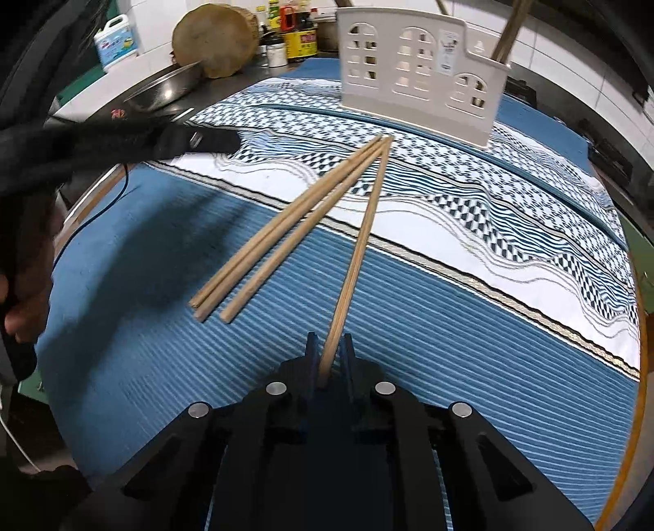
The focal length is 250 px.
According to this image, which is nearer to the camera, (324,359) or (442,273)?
(324,359)

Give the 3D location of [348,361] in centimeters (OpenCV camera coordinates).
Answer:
(0.9, 3.3, 9.7)

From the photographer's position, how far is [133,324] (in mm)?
143

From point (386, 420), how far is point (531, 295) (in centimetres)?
14.4

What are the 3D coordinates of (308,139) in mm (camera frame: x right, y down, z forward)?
(-19, -146, 238)

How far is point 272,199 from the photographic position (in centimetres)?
19.1

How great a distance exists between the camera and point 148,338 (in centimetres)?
13.7

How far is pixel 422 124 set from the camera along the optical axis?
0.754ft

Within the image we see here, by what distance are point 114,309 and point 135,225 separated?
9.5 cm

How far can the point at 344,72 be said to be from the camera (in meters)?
0.227

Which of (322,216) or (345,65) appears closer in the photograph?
(322,216)

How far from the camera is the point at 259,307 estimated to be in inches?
5.70

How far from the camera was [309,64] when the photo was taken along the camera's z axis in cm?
44.0

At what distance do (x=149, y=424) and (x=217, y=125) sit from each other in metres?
0.366

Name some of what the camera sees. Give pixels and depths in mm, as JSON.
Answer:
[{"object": "utensil holder", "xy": [421, 78], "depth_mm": 185}]

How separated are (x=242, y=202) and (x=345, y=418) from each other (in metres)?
0.175

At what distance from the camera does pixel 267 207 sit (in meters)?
0.188

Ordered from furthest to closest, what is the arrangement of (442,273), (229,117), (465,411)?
(229,117) → (442,273) → (465,411)
